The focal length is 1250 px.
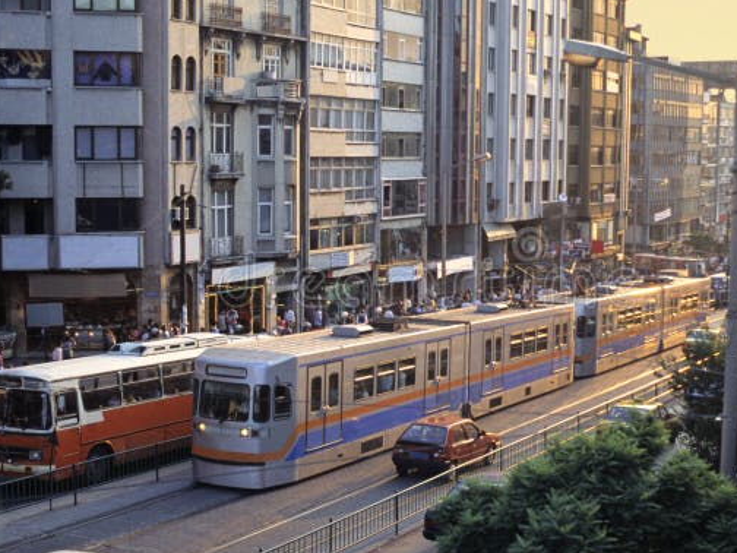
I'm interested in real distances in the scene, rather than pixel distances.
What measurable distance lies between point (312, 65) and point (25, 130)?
549 inches

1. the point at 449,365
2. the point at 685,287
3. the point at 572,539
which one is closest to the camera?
the point at 572,539

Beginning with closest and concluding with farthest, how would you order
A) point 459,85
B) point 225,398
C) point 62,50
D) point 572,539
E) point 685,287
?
point 572,539 < point 225,398 < point 62,50 < point 685,287 < point 459,85

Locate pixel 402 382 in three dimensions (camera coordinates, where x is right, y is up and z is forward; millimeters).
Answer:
(830, -2552, 30242)

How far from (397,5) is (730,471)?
47925 mm

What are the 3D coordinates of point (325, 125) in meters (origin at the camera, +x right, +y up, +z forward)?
(-1.89, 6.64, 55.20)

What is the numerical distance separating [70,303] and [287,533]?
24.6 metres

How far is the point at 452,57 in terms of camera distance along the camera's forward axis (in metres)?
65.7

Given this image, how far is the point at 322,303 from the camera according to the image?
5521 cm

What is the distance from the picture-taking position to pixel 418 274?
63.9 meters

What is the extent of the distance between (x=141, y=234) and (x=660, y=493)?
33.5 meters

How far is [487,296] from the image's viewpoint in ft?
215

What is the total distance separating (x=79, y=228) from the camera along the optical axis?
4491 centimetres

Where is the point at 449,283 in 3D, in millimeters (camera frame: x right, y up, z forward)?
(4405, -357, 67990)

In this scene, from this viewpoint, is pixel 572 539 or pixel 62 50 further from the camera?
pixel 62 50

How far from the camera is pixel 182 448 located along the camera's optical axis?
29367mm

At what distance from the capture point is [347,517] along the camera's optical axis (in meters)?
22.3

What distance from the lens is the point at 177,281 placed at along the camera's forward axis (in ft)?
154

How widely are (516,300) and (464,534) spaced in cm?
2576

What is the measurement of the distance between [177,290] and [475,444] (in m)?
21.6

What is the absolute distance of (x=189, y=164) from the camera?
154ft

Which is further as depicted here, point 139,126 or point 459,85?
point 459,85

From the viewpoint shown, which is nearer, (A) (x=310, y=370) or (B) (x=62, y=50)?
(A) (x=310, y=370)
